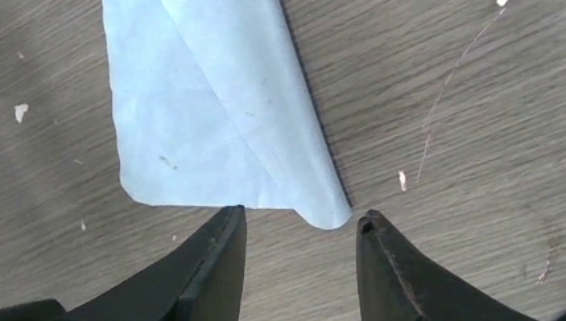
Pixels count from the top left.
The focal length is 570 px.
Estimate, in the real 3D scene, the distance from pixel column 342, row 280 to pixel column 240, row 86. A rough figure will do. 10 centimeters.
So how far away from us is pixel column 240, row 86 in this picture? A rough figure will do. 24 centimeters.
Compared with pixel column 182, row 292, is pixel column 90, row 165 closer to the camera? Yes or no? No.
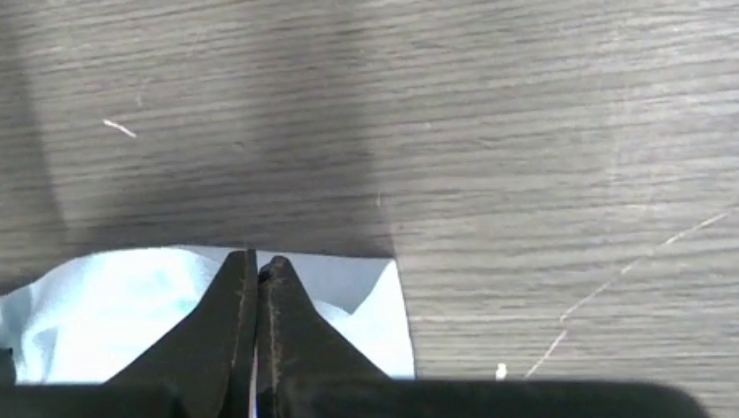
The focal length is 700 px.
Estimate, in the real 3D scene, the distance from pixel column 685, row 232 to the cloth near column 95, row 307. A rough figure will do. 15 centimeters.
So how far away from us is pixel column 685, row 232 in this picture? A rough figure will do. 18 centimeters.
